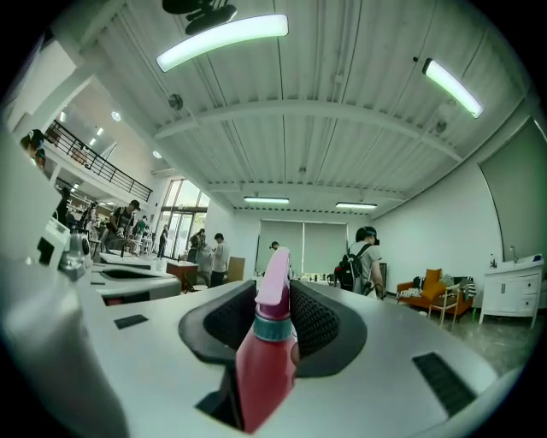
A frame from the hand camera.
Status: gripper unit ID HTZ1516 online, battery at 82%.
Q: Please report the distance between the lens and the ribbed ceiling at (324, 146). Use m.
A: 1.94
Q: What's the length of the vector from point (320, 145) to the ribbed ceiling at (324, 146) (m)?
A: 0.07
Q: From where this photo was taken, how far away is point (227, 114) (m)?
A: 1.30
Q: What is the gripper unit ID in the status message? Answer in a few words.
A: HTZ1516
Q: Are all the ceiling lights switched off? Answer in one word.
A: No
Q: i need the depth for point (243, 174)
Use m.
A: 2.96
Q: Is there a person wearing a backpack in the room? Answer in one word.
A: Yes
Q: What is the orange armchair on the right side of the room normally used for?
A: It is normally used for sitting on.
